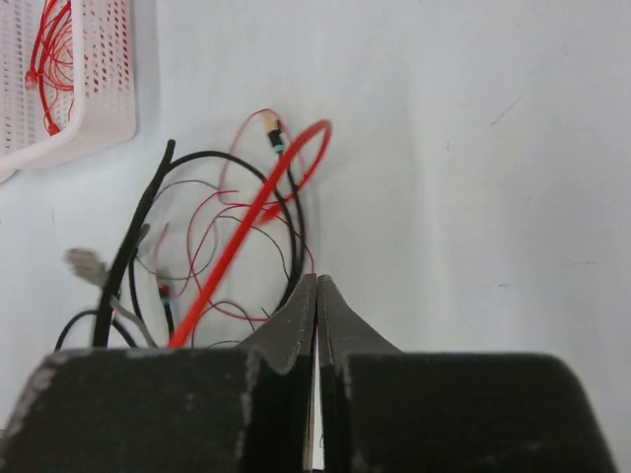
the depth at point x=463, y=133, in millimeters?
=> 331mm.
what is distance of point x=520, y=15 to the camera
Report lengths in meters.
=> 0.317m.
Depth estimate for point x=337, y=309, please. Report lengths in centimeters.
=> 10.3cm.
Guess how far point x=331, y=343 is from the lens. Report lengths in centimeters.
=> 8.2cm.
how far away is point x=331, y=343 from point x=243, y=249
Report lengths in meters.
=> 0.349m.
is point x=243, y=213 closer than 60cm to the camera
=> Yes.
